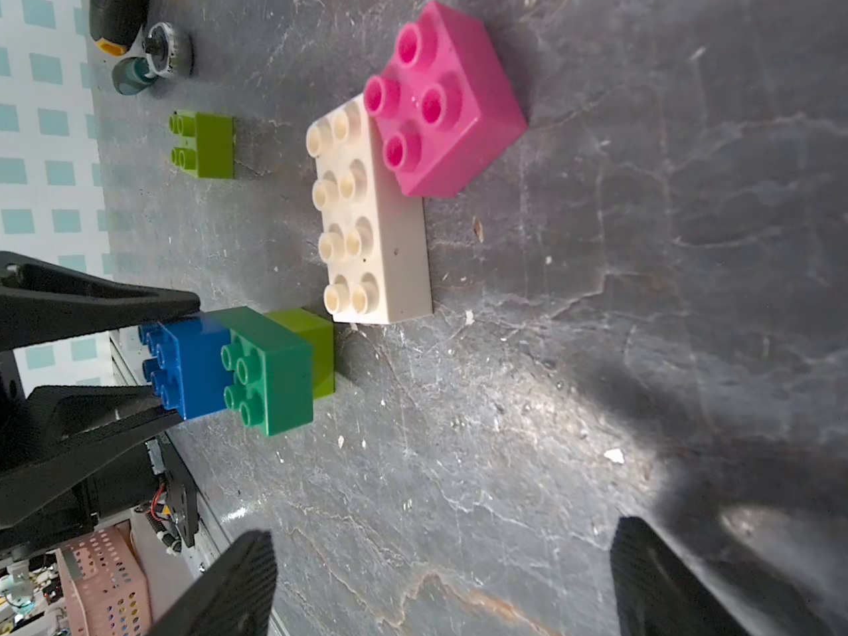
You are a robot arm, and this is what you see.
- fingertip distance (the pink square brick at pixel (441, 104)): 9.6 centimeters
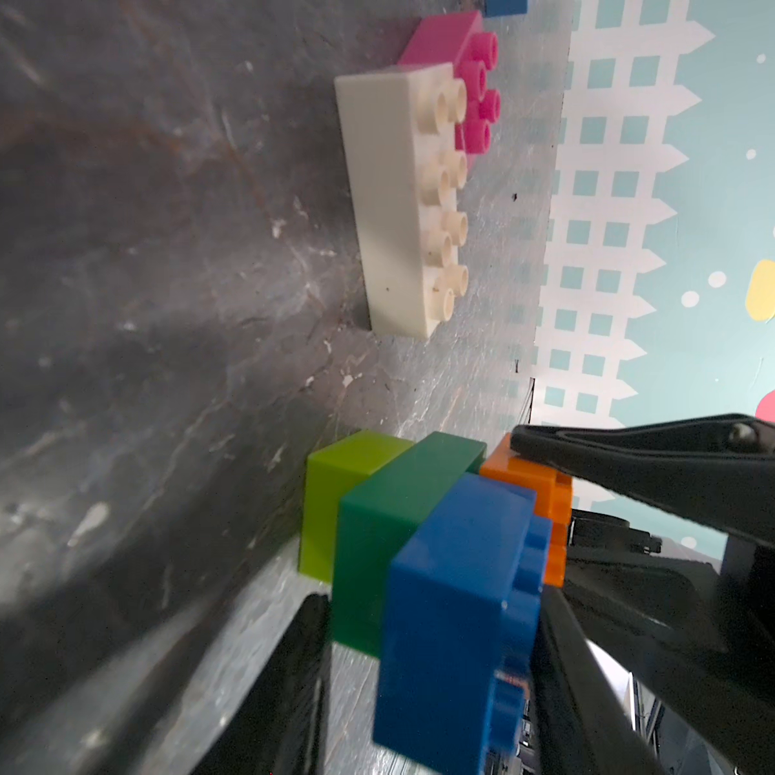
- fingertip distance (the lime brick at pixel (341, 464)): 4.0 centimeters
